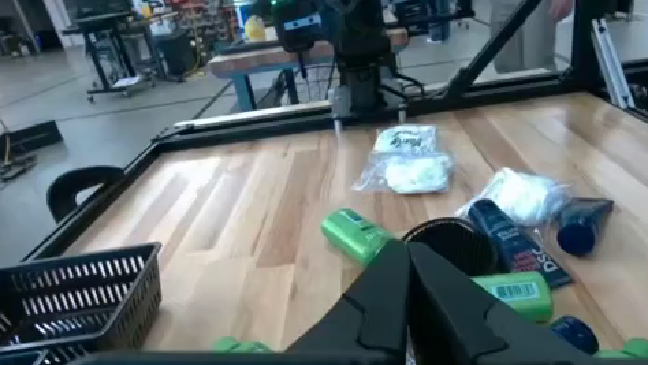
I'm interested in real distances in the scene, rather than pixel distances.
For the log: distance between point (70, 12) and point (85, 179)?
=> About 444.2 centimetres.
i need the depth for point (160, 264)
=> About 46.3 centimetres.
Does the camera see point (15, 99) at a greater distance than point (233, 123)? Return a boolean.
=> True
